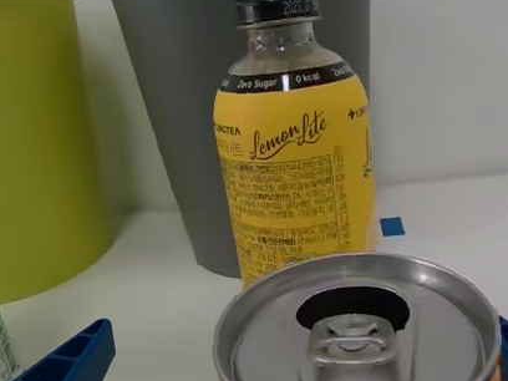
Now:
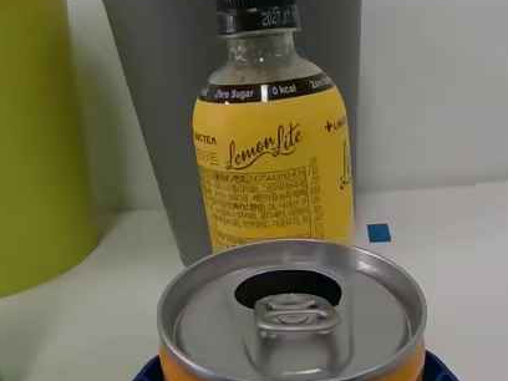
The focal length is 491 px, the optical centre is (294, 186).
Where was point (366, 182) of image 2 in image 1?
[377, 176]
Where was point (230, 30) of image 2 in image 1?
[250, 20]
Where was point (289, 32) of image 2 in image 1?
[309, 21]
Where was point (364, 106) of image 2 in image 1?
[373, 100]
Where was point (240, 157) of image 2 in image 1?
[265, 147]
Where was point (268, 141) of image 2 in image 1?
[293, 130]
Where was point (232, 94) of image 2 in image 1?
[255, 83]
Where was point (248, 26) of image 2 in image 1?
[268, 16]
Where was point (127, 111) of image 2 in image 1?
[136, 112]
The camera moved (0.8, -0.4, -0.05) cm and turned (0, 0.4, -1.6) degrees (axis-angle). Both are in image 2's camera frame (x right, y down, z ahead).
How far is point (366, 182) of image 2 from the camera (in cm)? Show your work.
Same point in image 1: (377, 176)
Lens distortion: small
With the camera's turn undone = (377, 176) rotated by (0, -0.4, 1.6) degrees = (374, 178)
Parallax in x = 374 - 366 = 8 px, too small to triangulate
Depth ≈ 54.4 cm
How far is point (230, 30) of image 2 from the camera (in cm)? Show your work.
Same point in image 1: (250, 20)
Lens distortion: small
With the camera's turn undone = (250, 20) rotated by (0, -0.4, 1.6) degrees = (251, 19)
Parallax in x = 251 - 230 = 21 px
Pixels from centre = 251 - 294 = -43 px
Depth = (focal length · move right - pixels from centre · move ahead) / parallax = (491 · 0.8 - (-43) · (-0.05)) / 21 = (392.8 - 2.15) / 21 = 390.65 / 21 = 18.6 cm
